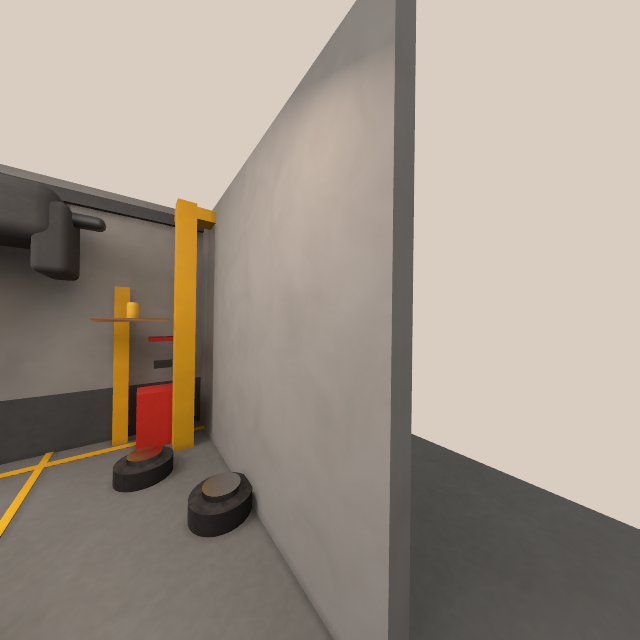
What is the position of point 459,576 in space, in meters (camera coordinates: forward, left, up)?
(1.196, -0.704, -1.295)

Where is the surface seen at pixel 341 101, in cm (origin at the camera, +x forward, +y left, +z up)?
(95.9, -8.7, 88.4)

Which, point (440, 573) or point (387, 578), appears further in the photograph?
point (440, 573)

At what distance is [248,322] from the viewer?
173.3 cm

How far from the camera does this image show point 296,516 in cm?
118.5

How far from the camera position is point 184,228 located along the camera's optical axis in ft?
7.634

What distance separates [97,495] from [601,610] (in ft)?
9.642

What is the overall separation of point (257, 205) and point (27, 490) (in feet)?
8.726

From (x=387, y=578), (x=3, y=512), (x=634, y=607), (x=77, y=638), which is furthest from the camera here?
(x=3, y=512)

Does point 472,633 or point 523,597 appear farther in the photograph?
point 523,597

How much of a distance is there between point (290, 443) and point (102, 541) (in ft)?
4.144

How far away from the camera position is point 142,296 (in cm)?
264.8

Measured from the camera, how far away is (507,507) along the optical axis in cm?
164.9

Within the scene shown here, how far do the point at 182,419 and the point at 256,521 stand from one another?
4.217 ft

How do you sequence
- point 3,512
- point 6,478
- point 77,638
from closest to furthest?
point 77,638 → point 3,512 → point 6,478

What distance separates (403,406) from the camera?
0.797 meters

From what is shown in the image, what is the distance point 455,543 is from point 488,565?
0.161 meters

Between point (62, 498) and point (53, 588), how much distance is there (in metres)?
0.793

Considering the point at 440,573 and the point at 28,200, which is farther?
the point at 28,200

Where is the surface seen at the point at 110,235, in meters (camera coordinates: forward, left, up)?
(2.483, 2.194, 0.885)

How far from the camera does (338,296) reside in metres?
0.958

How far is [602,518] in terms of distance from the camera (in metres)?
1.566

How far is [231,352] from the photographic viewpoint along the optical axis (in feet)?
6.683
